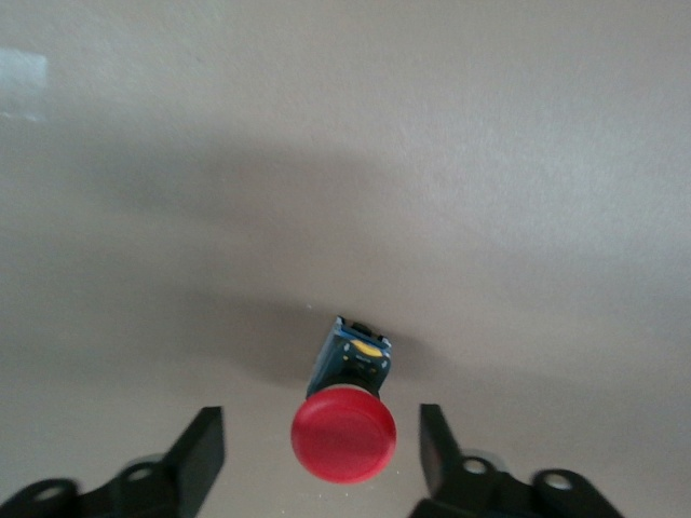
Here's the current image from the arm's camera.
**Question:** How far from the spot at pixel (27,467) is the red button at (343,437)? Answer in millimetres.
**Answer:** approx. 221 mm

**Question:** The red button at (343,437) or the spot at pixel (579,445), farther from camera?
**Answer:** the spot at pixel (579,445)

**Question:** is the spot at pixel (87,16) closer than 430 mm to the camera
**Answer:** yes

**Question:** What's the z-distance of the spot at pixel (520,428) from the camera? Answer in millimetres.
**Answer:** approx. 234 mm

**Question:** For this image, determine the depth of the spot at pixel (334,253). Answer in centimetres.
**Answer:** approx. 21.2 cm

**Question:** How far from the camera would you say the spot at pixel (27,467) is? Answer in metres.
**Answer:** approx. 0.247 m

